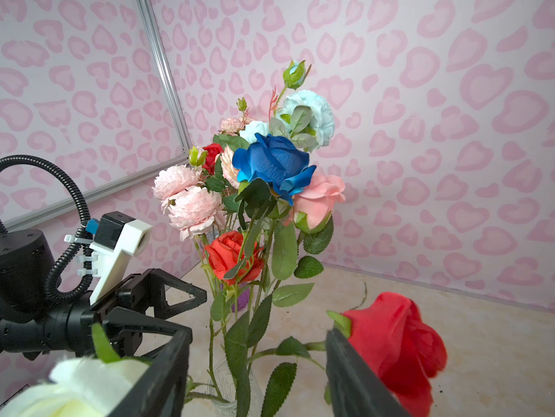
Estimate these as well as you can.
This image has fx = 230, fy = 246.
how much farther is the spot at [508, 349] compared to the spot at [168, 402]
Give it in inches.
approximately 17 in
How far are the spot at [52, 117] and the spot at [298, 119] from each other? Give it in inches.
approximately 29 in
the depth at the spot at [298, 119]? Give it in inches.
approximately 11 in
Is the camera more than 50 in away from the spot at [359, 58]? (yes/no)
no
How far from the camera would you say the spot at [122, 163] is? Give it in inches.
approximately 30 in
From this vantage point, how far off is the spot at [348, 210]? Give it in inches.
approximately 29 in
What's the distance to the spot at [52, 117] from the camera position? Give it in inches.
approximately 23 in
